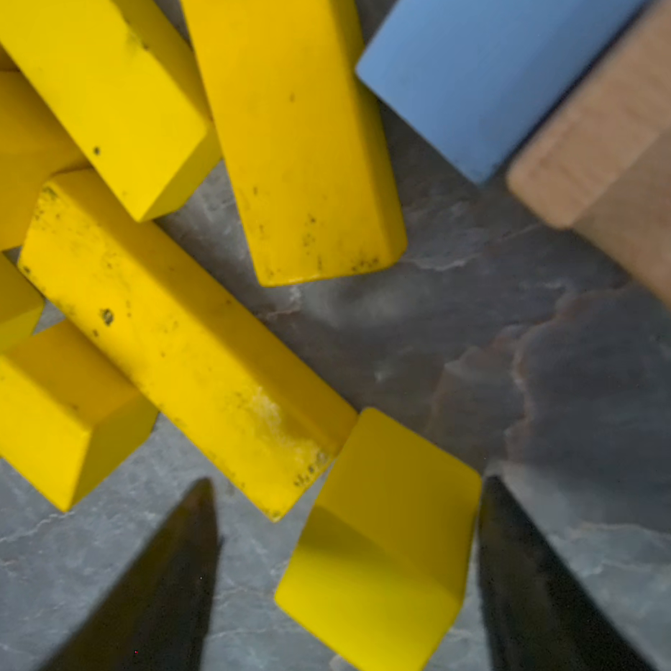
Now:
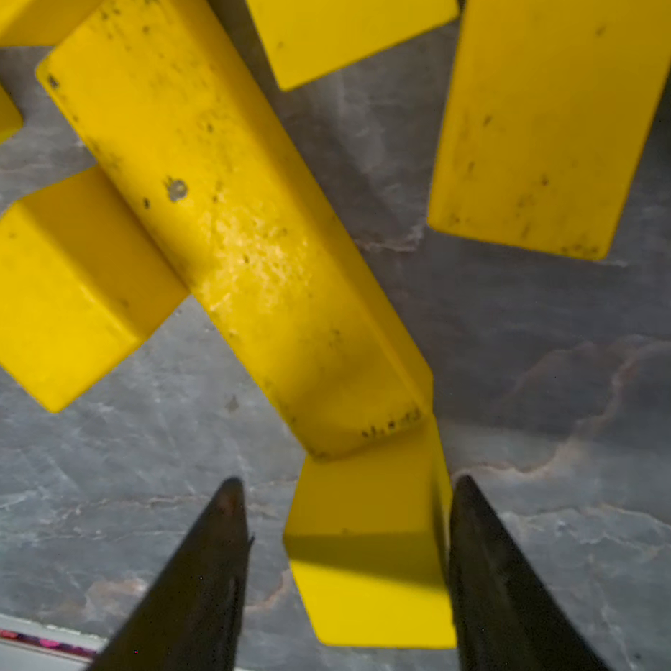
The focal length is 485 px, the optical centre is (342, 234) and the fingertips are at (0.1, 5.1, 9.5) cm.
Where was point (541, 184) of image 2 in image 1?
[311, 222]
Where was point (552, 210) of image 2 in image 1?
[329, 239]
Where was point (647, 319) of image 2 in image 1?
[511, 307]
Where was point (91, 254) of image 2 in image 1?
[53, 379]
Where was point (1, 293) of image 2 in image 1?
[12, 423]
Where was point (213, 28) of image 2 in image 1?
[105, 198]
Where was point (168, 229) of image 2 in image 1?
[113, 347]
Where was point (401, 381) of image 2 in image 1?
[301, 425]
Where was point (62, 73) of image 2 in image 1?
[29, 262]
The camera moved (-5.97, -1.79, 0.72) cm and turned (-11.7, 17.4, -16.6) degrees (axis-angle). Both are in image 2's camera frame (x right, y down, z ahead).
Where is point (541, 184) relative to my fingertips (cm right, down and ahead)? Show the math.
Match in image 1: (311, 222)
Lens distortion: small
Corrected for the turn = (311, 222) rotated by (11.7, -17.4, 16.6) degrees = (174, 85)
Shift in x = 174 − 541 = -367 px
Pixels from centre = 174 − 342 = -168 px
Depth = (focal length × move right − pixels from centre × move ahead) / shift = (485 × (-5.97) − (-168) × 0.72) / (-367) = (-2895.45 − (-120.96)) / (-367) = -2774.49 / (-367) = 7.6 cm
Right of the camera = (x − centre x) × depth / focal length = (541 − 342) × 7.6 / 485 = 3.1 cm
Down from the camera = (y − centre y) × depth / focal length = (184 − 234) × 7.6 / 485 = -0.8 cm
From the fingertips = (right, down, depth) − fingertips = (3.1, -0.8, 7.6) − (0.1, 5.1, 9.5) = (3.0, -5.9, -1.9) cm
Is that point where the fingertips would close? no
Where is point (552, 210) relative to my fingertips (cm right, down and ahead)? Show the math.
Match in image 1: (329, 239)
Lens distortion: small
Corrected for the turn = (329, 239) rotated by (11.7, -17.4, 16.6) degrees = (190, 110)
Shift in x = 190 − 552 = -362 px
Pixels from centre = 190 − 342 = -152 px
Depth = (focal length × move right − pixels from centre × move ahead) / shift = (485 × (-5.97) − (-152) × 0.72) / (-362) = (-2895.45 − (-109.44)) / (-362) = -2786.01 / (-362) = 7.7 cm
Right of the camera = (x − centre x) × depth / focal length = (552 − 342) × 7.7 / 485 = 3.3 cm
Down from the camera = (y − centre y) × depth / focal length = (210 − 234) × 7.7 / 485 = -0.4 cm
From the fingertips = (right, down, depth) − fingertips = (3.3, -0.4, 7.7) − (0.1, 5.1, 9.5) = (3.2, -5.5, -1.8) cm
Is that point where the fingertips would close? no
